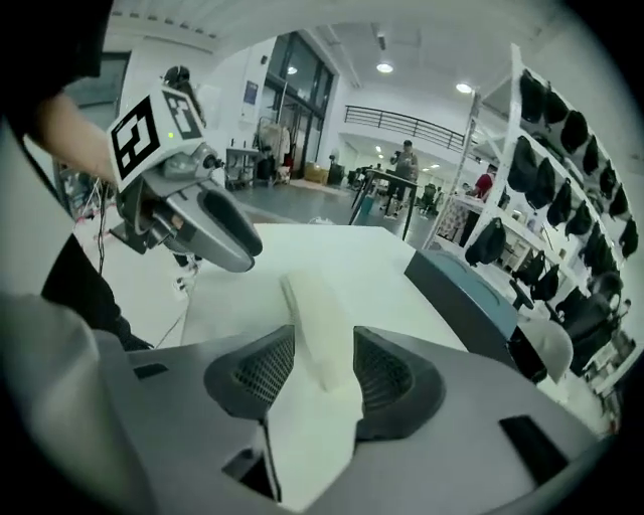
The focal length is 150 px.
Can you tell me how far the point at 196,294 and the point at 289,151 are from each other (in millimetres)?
4070

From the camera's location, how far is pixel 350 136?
4.448 metres

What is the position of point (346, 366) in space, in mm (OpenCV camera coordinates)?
(26, 128, 147)

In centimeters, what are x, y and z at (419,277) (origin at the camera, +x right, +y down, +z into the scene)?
(20.7, 5.2, 29.8)

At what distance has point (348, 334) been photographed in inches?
7.13

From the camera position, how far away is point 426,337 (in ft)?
0.642

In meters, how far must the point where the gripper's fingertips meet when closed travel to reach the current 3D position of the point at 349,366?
0.093

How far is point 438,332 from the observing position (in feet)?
0.672

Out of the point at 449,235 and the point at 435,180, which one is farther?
the point at 435,180

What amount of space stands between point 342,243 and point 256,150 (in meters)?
3.115

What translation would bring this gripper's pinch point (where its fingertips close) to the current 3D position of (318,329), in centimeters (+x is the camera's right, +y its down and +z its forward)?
(0.0, 4.3, 7.3)

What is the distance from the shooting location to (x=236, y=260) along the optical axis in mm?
139

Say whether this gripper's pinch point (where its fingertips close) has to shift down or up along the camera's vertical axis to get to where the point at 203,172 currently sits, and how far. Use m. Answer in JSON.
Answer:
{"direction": "up", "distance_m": 0.140}

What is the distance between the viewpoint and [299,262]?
30.6 cm

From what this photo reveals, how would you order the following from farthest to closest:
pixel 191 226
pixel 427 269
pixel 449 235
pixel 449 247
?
pixel 449 235 > pixel 449 247 > pixel 427 269 > pixel 191 226

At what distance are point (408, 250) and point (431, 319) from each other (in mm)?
280

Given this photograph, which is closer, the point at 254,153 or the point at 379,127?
the point at 254,153

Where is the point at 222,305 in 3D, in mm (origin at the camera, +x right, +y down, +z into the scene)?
(-138, 72, 181)

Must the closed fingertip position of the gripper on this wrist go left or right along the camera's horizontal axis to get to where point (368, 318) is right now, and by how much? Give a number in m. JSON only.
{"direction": "right", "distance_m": 0.076}

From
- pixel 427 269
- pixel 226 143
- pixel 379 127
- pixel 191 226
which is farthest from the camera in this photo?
pixel 379 127

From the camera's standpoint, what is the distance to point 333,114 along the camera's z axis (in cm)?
415.4

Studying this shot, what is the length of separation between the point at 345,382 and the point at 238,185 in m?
3.348

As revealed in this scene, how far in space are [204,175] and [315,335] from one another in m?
0.228

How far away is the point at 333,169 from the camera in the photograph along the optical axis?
189.60 inches

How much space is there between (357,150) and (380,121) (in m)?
1.363

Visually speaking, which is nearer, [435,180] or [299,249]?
[299,249]

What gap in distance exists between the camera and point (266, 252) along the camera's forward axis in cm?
31.1
